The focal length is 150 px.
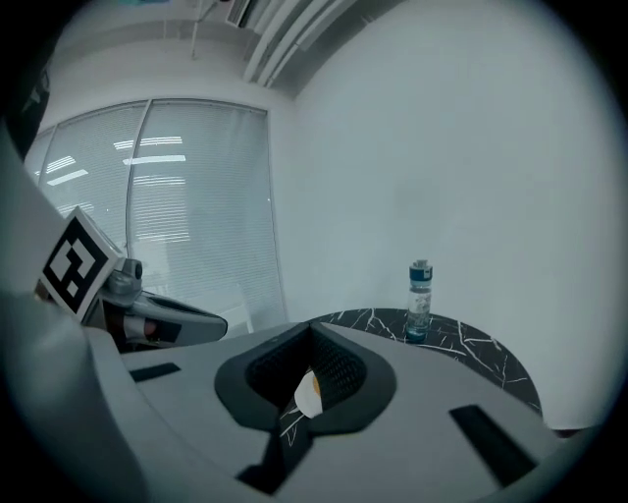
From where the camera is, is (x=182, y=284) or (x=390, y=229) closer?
(x=390, y=229)

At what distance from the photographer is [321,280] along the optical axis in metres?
0.969

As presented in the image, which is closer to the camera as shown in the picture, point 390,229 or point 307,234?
point 390,229

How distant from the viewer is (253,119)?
1055 millimetres

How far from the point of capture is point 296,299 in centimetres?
116.5

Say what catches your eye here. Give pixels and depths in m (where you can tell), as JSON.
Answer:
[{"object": "bottle", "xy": [419, 300], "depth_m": 0.382}, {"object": "plate", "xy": [302, 397]}]

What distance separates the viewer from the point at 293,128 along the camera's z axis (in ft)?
3.381

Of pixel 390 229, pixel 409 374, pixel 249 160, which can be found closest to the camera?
pixel 409 374

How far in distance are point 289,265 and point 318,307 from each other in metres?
0.398

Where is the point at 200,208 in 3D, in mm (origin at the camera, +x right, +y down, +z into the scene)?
(-787, -291, 879)

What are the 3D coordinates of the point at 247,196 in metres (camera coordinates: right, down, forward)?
(-0.510, -0.420, 1.081)

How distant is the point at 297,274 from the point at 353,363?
1078 mm

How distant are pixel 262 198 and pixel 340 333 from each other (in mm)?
1243

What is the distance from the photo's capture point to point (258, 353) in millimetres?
62

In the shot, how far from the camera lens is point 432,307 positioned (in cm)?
52.7

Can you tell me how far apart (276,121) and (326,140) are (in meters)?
0.746

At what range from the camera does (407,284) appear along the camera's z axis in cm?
60.5

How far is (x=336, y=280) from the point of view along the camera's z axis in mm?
889
